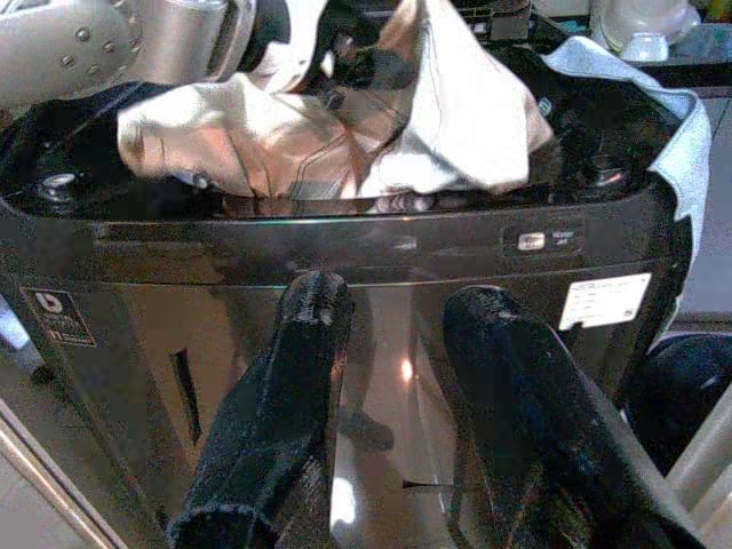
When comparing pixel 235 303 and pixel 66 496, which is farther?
pixel 66 496

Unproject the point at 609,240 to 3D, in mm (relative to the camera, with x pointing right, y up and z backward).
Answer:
(155, 18, -296)

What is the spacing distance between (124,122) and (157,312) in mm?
143

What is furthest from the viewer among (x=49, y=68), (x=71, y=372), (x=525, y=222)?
(x=71, y=372)

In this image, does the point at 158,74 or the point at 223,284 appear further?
the point at 223,284

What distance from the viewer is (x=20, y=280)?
354 millimetres

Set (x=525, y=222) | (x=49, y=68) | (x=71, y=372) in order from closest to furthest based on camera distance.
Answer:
(x=49, y=68) < (x=525, y=222) < (x=71, y=372)

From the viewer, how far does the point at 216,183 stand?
0.351 m

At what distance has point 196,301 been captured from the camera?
0.344 m

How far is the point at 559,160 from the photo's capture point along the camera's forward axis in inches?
13.55

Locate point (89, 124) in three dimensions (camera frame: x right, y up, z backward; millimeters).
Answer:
(-261, 136, -434)

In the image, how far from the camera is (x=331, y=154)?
34.9 cm

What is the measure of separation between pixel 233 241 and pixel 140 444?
0.900ft

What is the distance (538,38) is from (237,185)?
400mm

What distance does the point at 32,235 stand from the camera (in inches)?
12.95

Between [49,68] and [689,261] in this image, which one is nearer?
[49,68]

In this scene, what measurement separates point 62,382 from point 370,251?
32.8cm

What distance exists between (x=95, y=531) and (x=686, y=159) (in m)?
0.687

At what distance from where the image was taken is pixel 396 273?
1.036ft

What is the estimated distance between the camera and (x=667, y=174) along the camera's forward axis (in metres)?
0.283

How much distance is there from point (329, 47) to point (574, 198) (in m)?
0.180

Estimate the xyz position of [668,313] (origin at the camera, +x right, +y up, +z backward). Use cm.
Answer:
(21.9, -3.3, -33.4)

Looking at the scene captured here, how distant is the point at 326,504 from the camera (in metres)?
0.066
